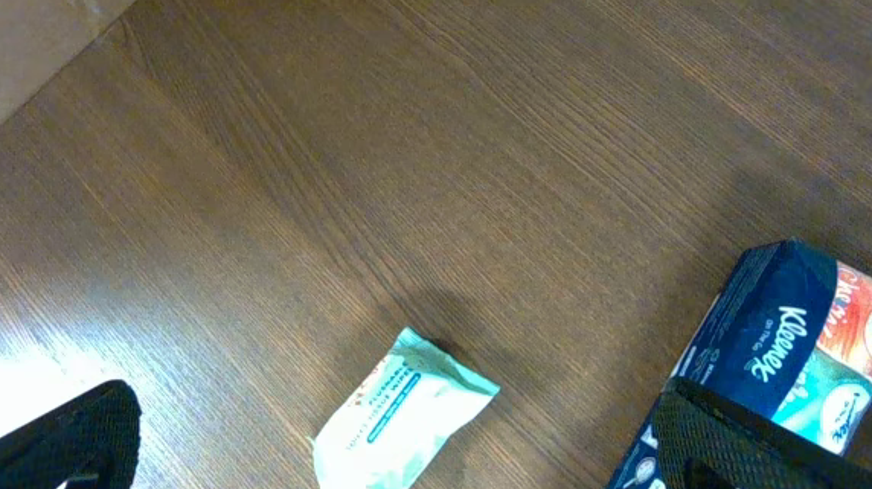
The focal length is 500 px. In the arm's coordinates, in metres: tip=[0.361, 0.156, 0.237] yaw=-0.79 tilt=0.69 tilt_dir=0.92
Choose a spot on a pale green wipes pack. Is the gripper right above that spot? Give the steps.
Pale green wipes pack: pixel (419, 396)
Going straight down, the gripper lands at: (451, 366)
Error right in the image ≈ -0.018 m
Error up in the image ≈ -0.017 m
Image right, in the arm's axes = (cos(yaw), sin(yaw)) = (cos(-0.79), sin(-0.79)) = (0.704, -0.710)
Image up, in the arm's axes = (-sin(yaw), cos(yaw)) = (0.710, 0.704)
Move = error right · image right + error up · image up = -0.018 · (0.704, -0.710) + (-0.017) · (0.710, 0.704) = (-0.025, 0.001) m
New position = tip + move = (0.361, 0.156) + (-0.025, 0.001) = (0.336, 0.157) m
Distance to move = √((-0.025)² + 0.001²) = 0.025 m
Lined up (within 0.02 m)? 0.025 ≥ 0.02, so no
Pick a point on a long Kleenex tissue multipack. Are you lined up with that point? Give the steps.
Long Kleenex tissue multipack: pixel (791, 351)
Going straight down, the gripper lands at: (451, 366)
Error right in the image ≈ 0.180 m
Error up in the image ≈ 0.011 m
Image right, in the arm's axes = (cos(yaw), sin(yaw)) = (cos(-0.79), sin(-0.79)) = (0.704, -0.710)
Image up, in the arm's axes = (-sin(yaw), cos(yaw)) = (0.710, 0.704)
Move = error right · image right + error up · image up = 0.180 · (0.704, -0.710) + 0.011 · (0.710, 0.704) = (0.135, -0.120) m
New position = tip + move = (0.361, 0.156) + (0.135, -0.120) = (0.496, 0.036) m
Distance to move = √(0.135² + (-0.120)²) = 0.181 m
Lined up (within 0.02 m)? 0.181 ≥ 0.02, so no
